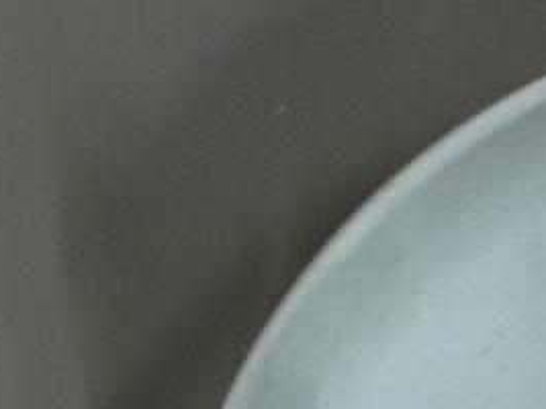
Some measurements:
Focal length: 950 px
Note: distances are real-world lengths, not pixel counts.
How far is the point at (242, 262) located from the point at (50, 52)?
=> Roughly 0.049 m in a straight line.
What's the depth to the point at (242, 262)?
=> Its depth is about 0.166 m.
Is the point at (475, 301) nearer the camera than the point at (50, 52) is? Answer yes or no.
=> no
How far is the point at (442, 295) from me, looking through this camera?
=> Looks like 0.171 m.
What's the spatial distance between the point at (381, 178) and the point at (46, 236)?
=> roughly 0.059 m
